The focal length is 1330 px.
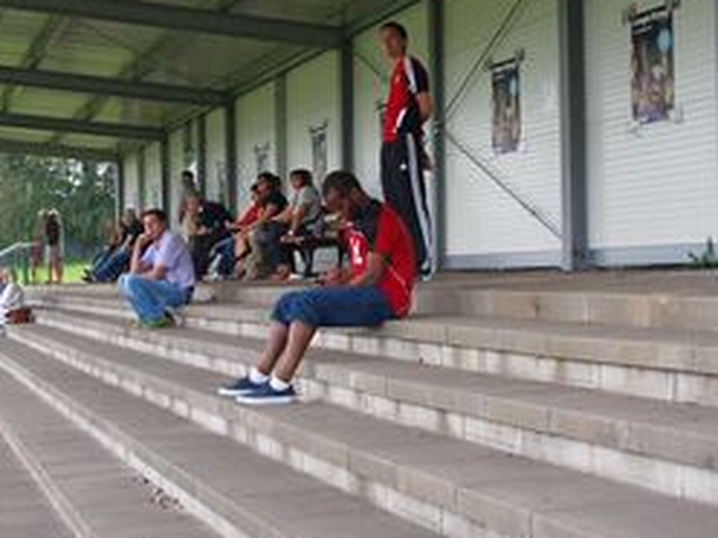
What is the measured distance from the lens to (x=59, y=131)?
29.4m

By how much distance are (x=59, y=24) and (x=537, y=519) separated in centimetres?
1731

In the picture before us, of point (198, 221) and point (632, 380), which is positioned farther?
point (198, 221)

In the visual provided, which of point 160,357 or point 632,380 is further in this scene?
point 160,357

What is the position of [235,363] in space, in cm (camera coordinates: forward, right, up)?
(840, -77, -59)

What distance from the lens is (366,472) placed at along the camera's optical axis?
4.94 m

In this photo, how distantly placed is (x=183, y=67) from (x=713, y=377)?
19.0 metres

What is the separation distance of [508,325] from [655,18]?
19.0 feet

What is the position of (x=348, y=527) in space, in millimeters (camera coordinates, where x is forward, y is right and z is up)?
(4446, -33, -869)

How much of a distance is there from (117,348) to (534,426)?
27.3 feet

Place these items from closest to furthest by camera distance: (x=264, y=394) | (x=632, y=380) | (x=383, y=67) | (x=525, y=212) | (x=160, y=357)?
1. (x=632, y=380)
2. (x=264, y=394)
3. (x=160, y=357)
4. (x=525, y=212)
5. (x=383, y=67)

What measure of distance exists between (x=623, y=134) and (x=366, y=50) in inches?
251

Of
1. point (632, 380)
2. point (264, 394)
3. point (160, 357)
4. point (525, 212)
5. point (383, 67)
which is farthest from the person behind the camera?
point (383, 67)

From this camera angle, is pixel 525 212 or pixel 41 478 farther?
pixel 525 212

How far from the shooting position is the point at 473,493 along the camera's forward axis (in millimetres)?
4011

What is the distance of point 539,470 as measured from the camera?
14.4 feet

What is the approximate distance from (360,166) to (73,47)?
20.4ft

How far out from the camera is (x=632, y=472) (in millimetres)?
4003

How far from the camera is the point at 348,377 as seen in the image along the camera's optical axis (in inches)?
255

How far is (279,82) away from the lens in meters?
21.4

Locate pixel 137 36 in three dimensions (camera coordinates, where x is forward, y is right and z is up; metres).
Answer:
(20.92, -3.39, 3.57)

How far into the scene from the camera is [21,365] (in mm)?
14269

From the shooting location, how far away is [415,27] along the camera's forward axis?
1621cm
